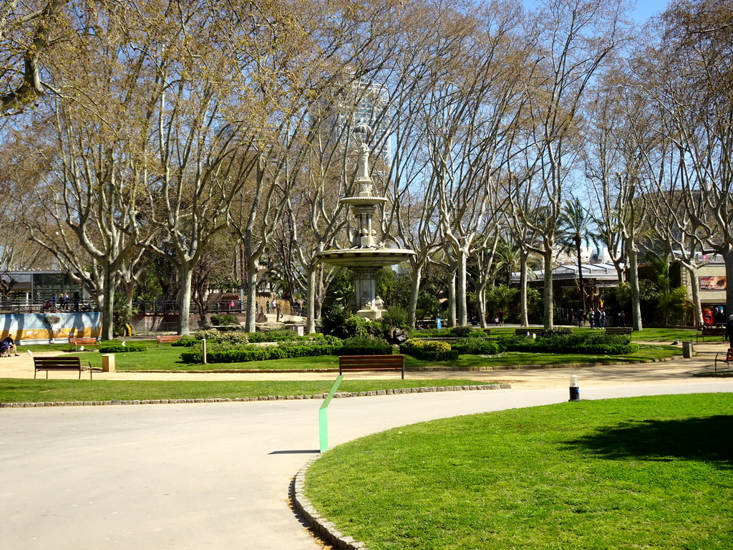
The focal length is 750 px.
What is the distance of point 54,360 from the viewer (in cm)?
2198

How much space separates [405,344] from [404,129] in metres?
15.7

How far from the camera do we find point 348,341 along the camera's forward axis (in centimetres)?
2761

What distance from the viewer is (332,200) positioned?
5328cm

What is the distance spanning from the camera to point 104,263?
37.8 meters

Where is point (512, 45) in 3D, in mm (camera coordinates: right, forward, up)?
(7005, 35844, 10979)

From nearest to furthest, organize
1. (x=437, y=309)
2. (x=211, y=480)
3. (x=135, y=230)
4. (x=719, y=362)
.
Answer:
(x=211, y=480)
(x=719, y=362)
(x=135, y=230)
(x=437, y=309)

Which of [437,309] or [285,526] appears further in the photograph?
[437,309]

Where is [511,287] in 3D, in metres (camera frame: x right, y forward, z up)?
(13.29, 68.69, -1.15)

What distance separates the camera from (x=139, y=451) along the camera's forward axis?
11.2 m

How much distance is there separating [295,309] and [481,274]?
18775 mm

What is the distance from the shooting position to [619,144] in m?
40.3

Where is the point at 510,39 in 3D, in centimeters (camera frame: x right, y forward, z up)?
(684, 3550, 1118)

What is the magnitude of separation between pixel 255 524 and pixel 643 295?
148 ft

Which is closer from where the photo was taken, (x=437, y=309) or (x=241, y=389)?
(x=241, y=389)

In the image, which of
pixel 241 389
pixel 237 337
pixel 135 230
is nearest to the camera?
pixel 241 389

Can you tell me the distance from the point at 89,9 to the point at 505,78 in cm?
2353

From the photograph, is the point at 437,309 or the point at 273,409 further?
the point at 437,309

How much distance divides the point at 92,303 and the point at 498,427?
160 feet

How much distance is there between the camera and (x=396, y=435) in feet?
36.8

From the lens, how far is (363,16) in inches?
1245

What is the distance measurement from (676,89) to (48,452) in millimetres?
31306

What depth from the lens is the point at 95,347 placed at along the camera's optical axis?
3350 cm
